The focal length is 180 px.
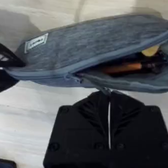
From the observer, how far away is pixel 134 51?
0.198 m

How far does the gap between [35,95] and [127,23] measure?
0.697 feet

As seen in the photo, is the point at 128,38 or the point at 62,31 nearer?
the point at 128,38

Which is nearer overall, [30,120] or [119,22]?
[119,22]

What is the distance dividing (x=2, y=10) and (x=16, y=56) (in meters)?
0.101

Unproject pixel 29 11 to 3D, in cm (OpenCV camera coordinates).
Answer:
(-8.0, -10.9, 28.5)

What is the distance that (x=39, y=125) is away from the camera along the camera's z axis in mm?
377

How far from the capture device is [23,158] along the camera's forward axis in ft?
1.408

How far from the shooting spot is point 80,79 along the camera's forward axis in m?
0.214

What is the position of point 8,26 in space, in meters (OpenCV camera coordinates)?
(-0.116, -0.090, 0.303)

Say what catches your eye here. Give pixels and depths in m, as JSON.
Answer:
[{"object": "pens", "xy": [133, 67], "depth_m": 0.231}]

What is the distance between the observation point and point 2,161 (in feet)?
1.438

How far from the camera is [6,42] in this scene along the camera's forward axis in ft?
1.036

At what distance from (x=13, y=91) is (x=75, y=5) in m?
0.192

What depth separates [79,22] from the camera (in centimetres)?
27.5

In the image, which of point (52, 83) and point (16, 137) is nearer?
point (52, 83)

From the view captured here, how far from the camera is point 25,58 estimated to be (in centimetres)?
25.0

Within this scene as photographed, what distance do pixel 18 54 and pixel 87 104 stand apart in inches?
5.60
